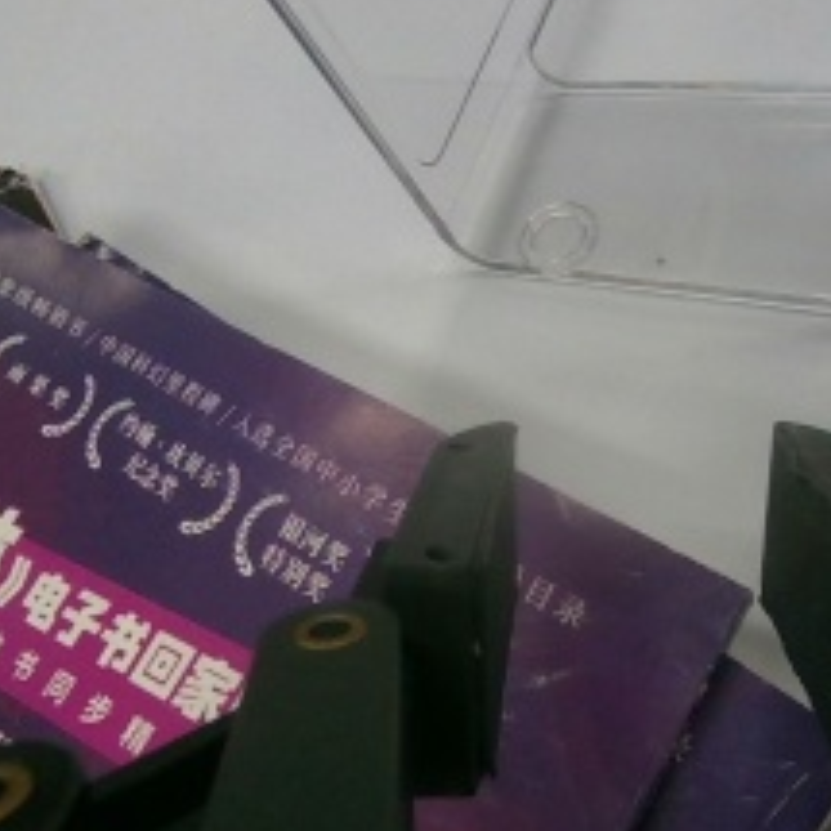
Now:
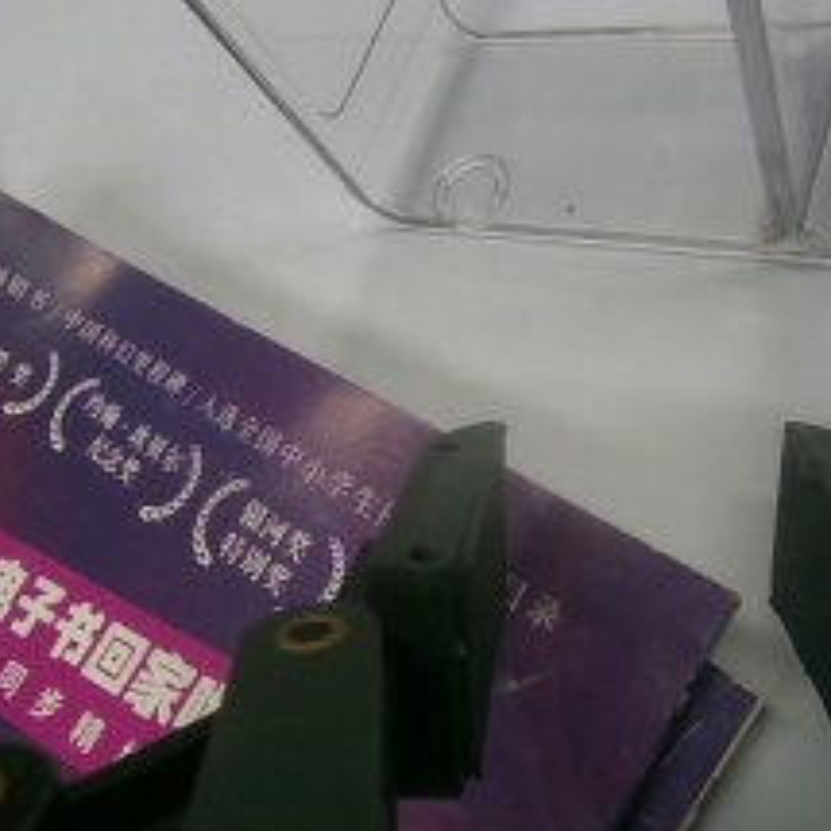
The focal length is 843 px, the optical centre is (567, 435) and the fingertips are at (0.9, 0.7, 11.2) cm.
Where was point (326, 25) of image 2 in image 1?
[427, 68]
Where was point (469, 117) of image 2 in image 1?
[554, 166]
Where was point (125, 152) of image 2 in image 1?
[196, 186]
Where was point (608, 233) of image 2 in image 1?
[700, 286]
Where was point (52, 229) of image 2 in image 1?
[95, 264]
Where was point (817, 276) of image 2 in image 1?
out of view
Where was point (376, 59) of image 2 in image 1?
[473, 105]
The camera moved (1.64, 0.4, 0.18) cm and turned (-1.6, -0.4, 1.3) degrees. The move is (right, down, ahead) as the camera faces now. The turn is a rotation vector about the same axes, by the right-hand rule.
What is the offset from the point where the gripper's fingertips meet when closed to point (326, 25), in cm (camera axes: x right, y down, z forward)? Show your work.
Match in image 1: (427, 68)
Lens distortion: small
Corrected for the turn = (427, 68) rotated by (1.6, 0.4, -1.3) degrees = (423, 43)
Parallax in x = 423 - 326 = 97 px
Pixels from centre = 423 - 567 = -144 px
Depth = (focal length · move right - pixels from centre · move ahead) / parallax = (843 · 1.64 - (-144) · 0.18) / 97 = (1382.52 - (-25.92)) / 97 = 1408.44 / 97 = 14.5 cm
Right of the camera = (x - centre x) · depth / focal length = (326 - 567) · 14.5 / 843 = -4.1 cm
Down from the camera = (y - centre y) · depth / focal length = (25 - 435) · 14.5 / 843 = -7.1 cm
Offset = (right, down, depth) - fingertips = (-4.1, -7.1, 14.5) - (0.9, 0.7, 11.2) = (-5.0, -7.8, 3.3) cm
Is that point where the fingertips would close? no
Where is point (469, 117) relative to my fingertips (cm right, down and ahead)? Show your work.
Match in image 1: (554, 166)
Lens distortion: small
Corrected for the turn = (554, 166) rotated by (1.6, 0.4, -1.3) degrees = (553, 140)
Parallax in x = 553 - 469 = 84 px
Pixels from centre = 553 - 567 = -14 px
Depth = (focal length · move right - pixels from centre · move ahead) / parallax = (843 · 1.64 - (-14) · 0.18) / 84 = (1382.52 - (-2.52)) / 84 = 1385.04 / 84 = 16.5 cm
Right of the camera = (x - centre x) · depth / focal length = (469 - 567) · 16.5 / 843 = -1.9 cm
Down from the camera = (y - centre y) · depth / focal length = (117 - 435) · 16.5 / 843 = -6.2 cm
Offset = (right, down, depth) - fingertips = (-1.9, -6.2, 16.5) - (0.9, 0.7, 11.2) = (-2.8, -6.9, 5.3) cm
Is that point where the fingertips would close? no
